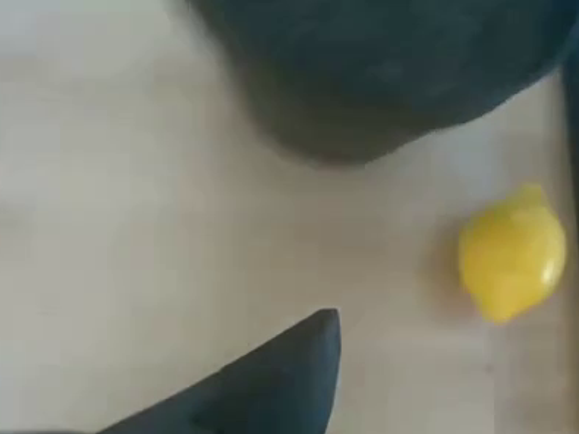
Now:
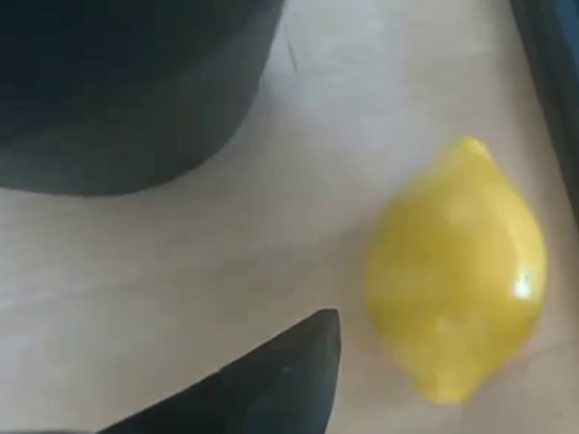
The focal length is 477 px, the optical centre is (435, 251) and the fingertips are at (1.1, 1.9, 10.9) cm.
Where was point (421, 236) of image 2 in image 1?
[497, 224]
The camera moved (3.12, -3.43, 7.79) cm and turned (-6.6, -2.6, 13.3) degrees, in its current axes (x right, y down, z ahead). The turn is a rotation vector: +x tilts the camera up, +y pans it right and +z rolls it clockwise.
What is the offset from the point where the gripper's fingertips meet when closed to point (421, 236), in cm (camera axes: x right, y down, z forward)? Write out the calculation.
Match in image 1: (497, 224)
Lens distortion: small
Without the rotation = (497, 224) rotated by (6.6, 2.6, -13.3) degrees = (506, 152)
Parallax in x = 506 - 421 = 85 px
Pixels from centre = 506 - 435 = 71 px
Depth = (focal length · move right - pixels from centre · move ahead) / parallax = (477 · 3.12 - 71 · 7.79) / 85 = (1488.24 - 553.09) / 85 = 935.15 / 85 = 11.0 cm
Right of the camera = (x - centre x) · depth / focal length = (421 - 435) · 11.0 / 477 = -0.3 cm
Down from the camera = (y - centre y) · depth / focal length = (236 - 251) · 11.0 / 477 = -0.3 cm
Offset = (right, down, depth) - fingertips = (-0.3, -0.3, 11.0) - (1.1, 1.9, 10.9) = (-1.4, -2.2, 0.1) cm
Between the fingers? no
